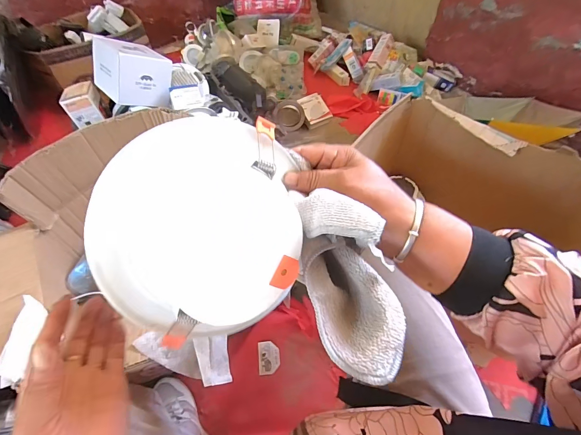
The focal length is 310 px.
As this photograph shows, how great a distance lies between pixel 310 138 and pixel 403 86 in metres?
0.505

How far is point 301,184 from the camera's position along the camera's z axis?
0.281m

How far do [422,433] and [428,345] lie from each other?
0.166 metres

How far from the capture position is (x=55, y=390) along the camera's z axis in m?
0.222

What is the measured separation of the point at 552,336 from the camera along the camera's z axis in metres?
0.252

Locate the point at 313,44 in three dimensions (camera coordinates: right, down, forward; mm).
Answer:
(121, -931, 1684)

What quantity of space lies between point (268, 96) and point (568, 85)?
1098 mm

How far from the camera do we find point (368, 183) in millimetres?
268

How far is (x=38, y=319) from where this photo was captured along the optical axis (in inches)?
20.50

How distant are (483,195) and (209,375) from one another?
86.0 cm

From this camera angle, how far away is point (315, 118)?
1366 mm

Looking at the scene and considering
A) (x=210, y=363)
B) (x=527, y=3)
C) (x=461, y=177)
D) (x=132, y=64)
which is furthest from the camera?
(x=527, y=3)

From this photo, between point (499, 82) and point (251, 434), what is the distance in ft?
5.067

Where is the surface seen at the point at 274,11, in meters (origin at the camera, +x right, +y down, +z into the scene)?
(-0.087, -1.103, 1.679)

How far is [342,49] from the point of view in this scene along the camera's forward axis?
1643mm

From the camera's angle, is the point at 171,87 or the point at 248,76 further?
the point at 248,76

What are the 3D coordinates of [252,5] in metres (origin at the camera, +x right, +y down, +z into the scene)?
(-0.201, -1.134, 1.675)

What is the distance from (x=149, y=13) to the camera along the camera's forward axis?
1.712 metres

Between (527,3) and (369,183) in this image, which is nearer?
(369,183)

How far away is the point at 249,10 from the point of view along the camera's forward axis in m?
1.690

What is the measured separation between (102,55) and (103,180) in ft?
2.915

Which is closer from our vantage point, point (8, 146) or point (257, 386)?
point (257, 386)

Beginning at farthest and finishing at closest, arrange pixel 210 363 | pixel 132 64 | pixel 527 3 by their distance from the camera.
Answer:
pixel 527 3 > pixel 132 64 > pixel 210 363
